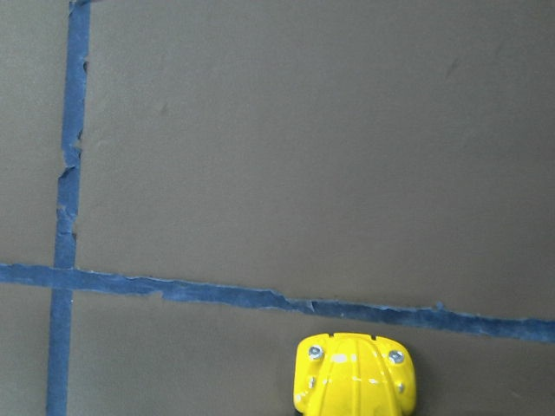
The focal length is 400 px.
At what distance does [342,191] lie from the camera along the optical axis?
0.571ft

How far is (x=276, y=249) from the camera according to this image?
6.97 inches

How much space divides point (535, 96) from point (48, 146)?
21.3 cm

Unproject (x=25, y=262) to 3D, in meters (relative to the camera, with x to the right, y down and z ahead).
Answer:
(-0.117, 0.024, 0.186)

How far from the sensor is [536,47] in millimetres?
166

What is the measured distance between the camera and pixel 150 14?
0.179 metres

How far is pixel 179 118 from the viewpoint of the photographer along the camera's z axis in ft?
0.587

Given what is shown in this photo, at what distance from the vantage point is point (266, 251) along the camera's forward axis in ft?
0.582

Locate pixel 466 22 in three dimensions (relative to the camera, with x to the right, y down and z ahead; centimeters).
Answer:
(7.9, -7.9, 16.8)

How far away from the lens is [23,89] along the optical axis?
0.604ft

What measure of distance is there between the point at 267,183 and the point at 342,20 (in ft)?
0.252

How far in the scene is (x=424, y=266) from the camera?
17.2 cm

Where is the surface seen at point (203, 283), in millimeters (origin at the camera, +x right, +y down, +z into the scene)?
(-33, 33, 180)

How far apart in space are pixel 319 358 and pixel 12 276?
0.477 feet

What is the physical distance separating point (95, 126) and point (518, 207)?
0.187 metres

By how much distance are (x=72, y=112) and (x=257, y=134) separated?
86 millimetres

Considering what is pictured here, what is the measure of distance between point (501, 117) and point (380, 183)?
0.057 meters

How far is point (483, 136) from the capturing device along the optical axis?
0.169m
